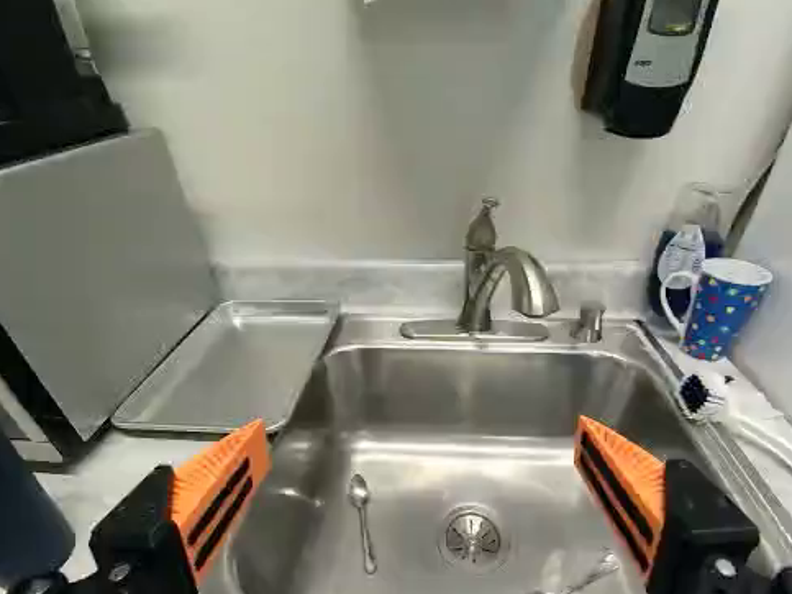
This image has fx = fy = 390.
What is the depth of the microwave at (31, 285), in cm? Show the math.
Actual span ~ 31.3 cm
Endpoints: (4, 168), (71, 457)
Span in the image = sqrt((71 - 4)**2 + (457 - 168)**2) = 297 px
Distance from the camera = focal length * actual span / span in the image = 390 * 31.3 / 297 = 41.1 cm
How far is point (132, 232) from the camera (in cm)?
52.6
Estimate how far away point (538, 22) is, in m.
0.54
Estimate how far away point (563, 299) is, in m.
0.74
